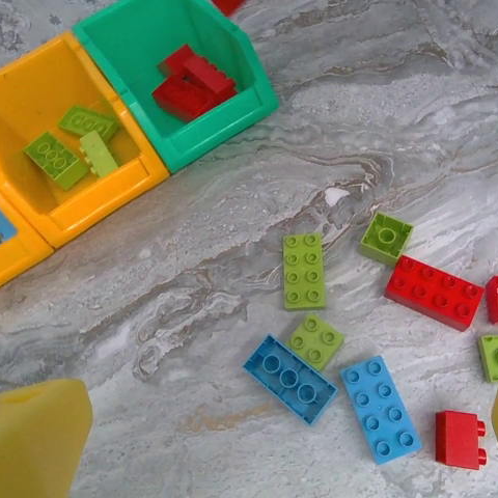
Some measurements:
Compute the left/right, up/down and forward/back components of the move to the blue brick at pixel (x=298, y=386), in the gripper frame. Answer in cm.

right 0.7 centimetres, then down 14.1 centimetres, then forward 15.1 centimetres

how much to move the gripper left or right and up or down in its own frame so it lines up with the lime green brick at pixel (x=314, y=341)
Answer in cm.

right 1.9 centimetres, then down 11.6 centimetres

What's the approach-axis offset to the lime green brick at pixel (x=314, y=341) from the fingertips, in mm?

about 169 millimetres

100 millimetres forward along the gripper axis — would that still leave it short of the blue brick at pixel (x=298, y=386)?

yes

